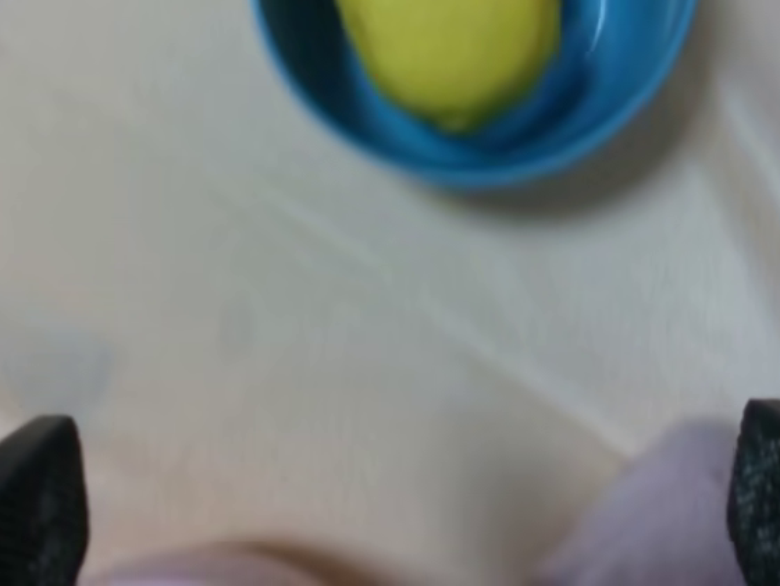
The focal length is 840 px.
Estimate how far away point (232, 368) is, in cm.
28.6
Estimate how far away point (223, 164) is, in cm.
27.8
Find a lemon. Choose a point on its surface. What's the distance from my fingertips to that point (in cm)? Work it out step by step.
Where the fingertips would meet: at (398, 463), depth: about 12.0 cm
Lemon: at (448, 2), depth: about 20.7 cm
Forward = object depth - fingertip depth = 20.7 - 12.0 = 8.7 cm
Right of the fingertips: about 1.4 cm
Down from the fingertips: about -9.1 cm
Total distance = sqrt(forward^2 + right^2 + down^2) = sqrt(8.7^2 + 1.4^2 + (-9.1)^2) = 12.7 cm
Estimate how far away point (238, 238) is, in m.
0.28
